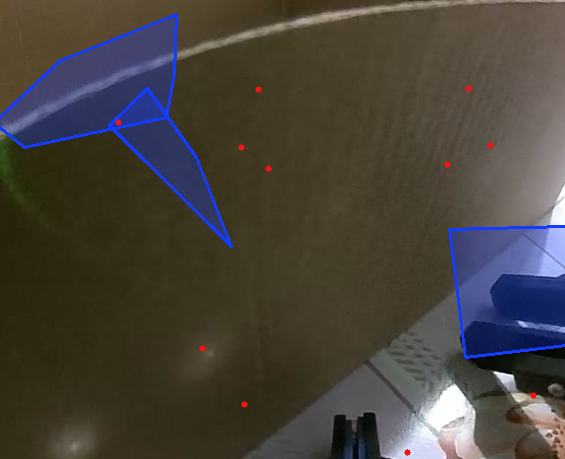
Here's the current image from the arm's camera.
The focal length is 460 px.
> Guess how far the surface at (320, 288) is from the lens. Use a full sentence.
The camera sees the surface at (320, 288) at a depth of 0.085 metres.
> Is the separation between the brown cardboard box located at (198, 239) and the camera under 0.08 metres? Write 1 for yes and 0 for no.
1
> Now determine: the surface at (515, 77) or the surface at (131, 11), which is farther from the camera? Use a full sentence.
Of the surface at (515, 77) and the surface at (131, 11), the one sitting further away is the surface at (131, 11).
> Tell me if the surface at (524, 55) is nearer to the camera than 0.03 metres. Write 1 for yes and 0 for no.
0
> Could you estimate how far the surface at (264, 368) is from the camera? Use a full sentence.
The z-distance from the camera to the surface at (264, 368) is 0.091 metres.
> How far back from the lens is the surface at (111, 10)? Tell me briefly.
The surface at (111, 10) is at a depth of 0.219 metres.
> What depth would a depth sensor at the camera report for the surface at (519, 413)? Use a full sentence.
The surface at (519, 413) lies at roughly 0.123 metres from the camera.
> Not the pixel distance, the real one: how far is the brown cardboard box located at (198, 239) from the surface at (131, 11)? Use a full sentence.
The 3D distance between the brown cardboard box located at (198, 239) and the surface at (131, 11) comes to 0.227 metres.
